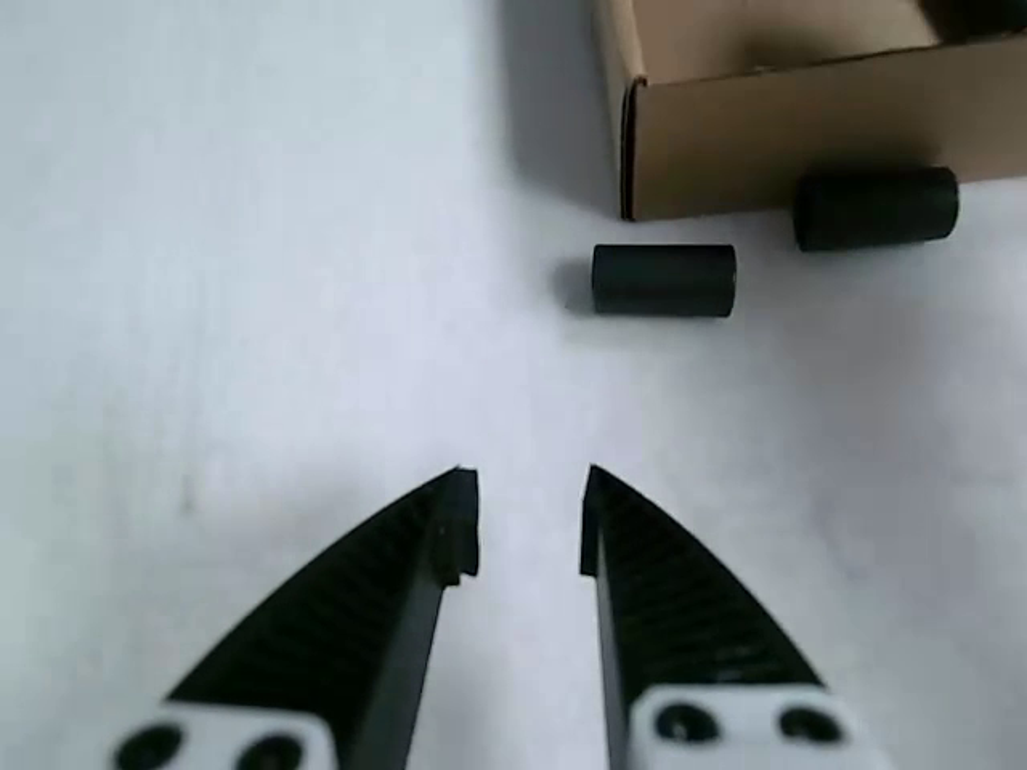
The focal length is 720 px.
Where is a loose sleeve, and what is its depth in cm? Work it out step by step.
Position in the image: (665, 279)
Endpoints: (591, 280), (735, 280)
Span in pixels = 735 − 591 = 144 px
Physical span ≈ 3.5 cm
Depth = focal length × physical span ÷ span in pixels = 720 × 3.5 ÷ 144 = 17.5 cm
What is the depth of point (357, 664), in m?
0.086
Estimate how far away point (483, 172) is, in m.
0.215
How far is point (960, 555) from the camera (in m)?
0.157
